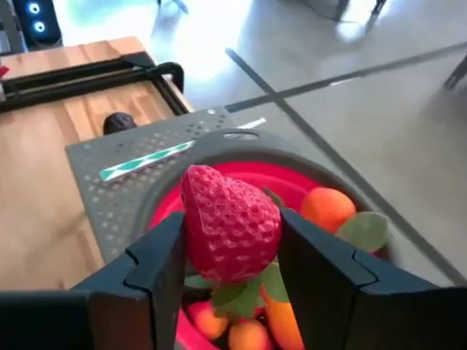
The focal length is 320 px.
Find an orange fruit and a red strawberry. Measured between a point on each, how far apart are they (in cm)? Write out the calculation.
Orange fruit: pixel (327, 208), depth ≈ 25.2 cm
Red strawberry: pixel (230, 224), depth ≈ 9.3 cm
Difference in the image plane ≈ 8.9 cm
Depth difference = 25.2 - 9.3 = 15.9 cm
Distance = sqrt(difference in the image plane^2 + depth difference^2) = sqrt(8.9^2 + 15.9^2) = 18.2 cm
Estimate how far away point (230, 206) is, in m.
0.095
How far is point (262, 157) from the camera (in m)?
0.294
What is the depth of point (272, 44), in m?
2.590
